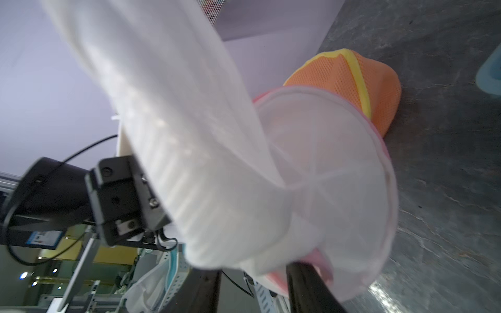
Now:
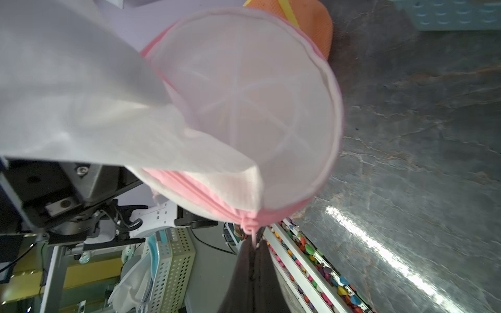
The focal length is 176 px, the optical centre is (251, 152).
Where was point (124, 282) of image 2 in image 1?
[140, 283]
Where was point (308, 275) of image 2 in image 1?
out of view
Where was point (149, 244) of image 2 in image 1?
[170, 251]
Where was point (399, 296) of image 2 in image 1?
out of view
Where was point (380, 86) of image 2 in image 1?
[455, 168]
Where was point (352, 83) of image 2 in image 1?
[418, 154]
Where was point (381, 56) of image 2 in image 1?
[459, 135]
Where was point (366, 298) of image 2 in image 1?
out of view
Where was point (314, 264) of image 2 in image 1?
out of view
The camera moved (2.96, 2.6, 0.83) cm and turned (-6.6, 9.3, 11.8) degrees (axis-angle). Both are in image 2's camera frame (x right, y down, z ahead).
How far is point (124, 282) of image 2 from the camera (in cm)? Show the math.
In image 1: (140, 283)
Lens distortion: small, but non-square pixels can throw off triangulation
Depth ≈ 55.3 cm
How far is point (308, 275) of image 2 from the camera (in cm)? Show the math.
In image 1: out of view, so can't triangulate
Depth ≈ 28.0 cm
